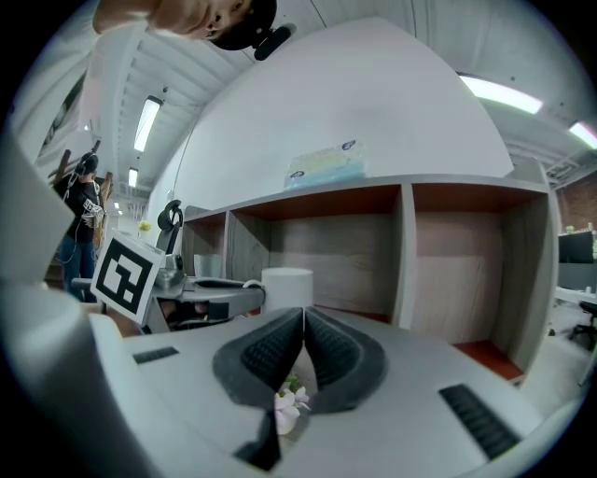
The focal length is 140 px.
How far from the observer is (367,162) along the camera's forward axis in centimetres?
16.5

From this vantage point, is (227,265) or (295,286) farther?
(227,265)

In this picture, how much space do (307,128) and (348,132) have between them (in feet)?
0.434

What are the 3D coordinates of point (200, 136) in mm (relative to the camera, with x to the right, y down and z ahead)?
(-834, -839, 869)

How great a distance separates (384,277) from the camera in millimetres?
238

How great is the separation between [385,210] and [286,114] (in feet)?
1.568

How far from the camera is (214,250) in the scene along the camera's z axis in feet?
1.650

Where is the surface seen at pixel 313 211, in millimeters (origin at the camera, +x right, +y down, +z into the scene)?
(26, -52, 275)

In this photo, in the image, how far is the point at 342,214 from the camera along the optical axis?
0.930 feet

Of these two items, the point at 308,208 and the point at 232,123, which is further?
the point at 232,123

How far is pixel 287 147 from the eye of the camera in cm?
38.6

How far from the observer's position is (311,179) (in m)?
0.197

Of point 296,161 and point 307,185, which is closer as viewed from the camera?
point 307,185

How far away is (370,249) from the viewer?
0.844 feet

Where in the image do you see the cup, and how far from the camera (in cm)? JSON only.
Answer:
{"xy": [286, 287], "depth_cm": 18.0}

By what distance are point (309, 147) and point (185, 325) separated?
0.446 meters

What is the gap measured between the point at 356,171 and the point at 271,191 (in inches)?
11.20

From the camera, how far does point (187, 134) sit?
119.6 centimetres
